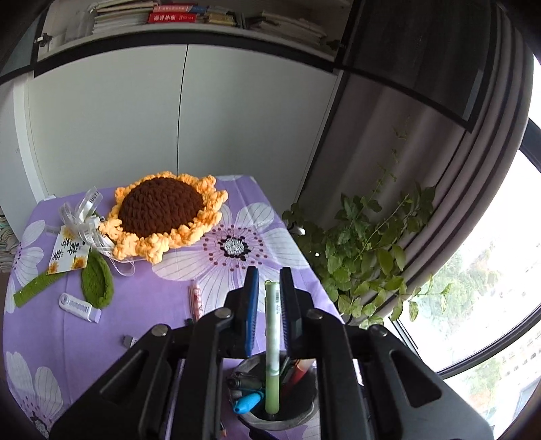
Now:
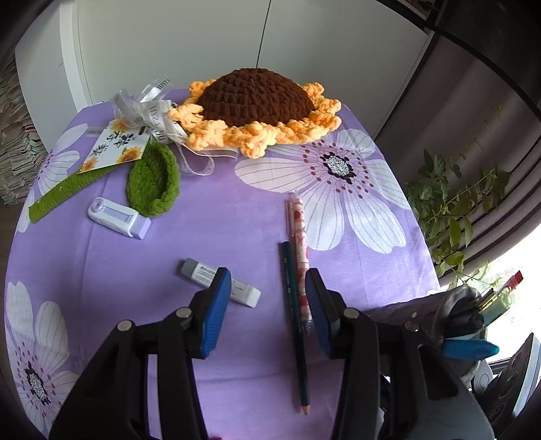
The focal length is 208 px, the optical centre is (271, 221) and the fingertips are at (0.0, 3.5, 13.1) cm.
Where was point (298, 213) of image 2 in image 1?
[196, 296]
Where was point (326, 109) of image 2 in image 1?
[212, 205]
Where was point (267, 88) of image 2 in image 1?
[160, 202]
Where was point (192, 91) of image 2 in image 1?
[117, 197]
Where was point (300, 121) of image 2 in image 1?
[189, 223]
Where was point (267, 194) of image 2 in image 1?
[175, 283]
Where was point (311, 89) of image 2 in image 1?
[205, 183]
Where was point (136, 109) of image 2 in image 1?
[77, 223]
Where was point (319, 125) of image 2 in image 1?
[204, 223]
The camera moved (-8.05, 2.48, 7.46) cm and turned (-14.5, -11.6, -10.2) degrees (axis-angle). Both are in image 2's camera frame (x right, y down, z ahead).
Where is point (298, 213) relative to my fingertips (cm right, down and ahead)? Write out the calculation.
Same point in image 1: (196, 296)
Lens distortion: too large to triangulate
Depth by eye ≈ 19.8 cm
Right of the camera = (x - centre x) · depth / focal length = (298 - 271) · 19.8 / 208 = 2.6 cm
Down from the camera = (y - centre y) · depth / focal length = (213 - 221) · 19.8 / 208 = -0.8 cm
Offset = (right, down, depth) - fingertips = (2.6, -0.8, 19.8) - (0.0, 3.5, 13.1) = (2.6, -4.3, 6.7) cm
Between the fingers? no
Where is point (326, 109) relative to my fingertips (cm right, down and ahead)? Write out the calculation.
Same point in image 1: (212, 205)
Lens distortion: too large to triangulate
Depth by eye ≈ 21.6 cm
Right of the camera ≈ 6.5 cm
Down from the camera ≈ -13.3 cm
Offset = (right, down, depth) - fingertips = (6.5, -13.3, 21.6) - (0.0, 3.5, 13.1) = (6.5, -16.8, 8.5) cm
Between the fingers? no
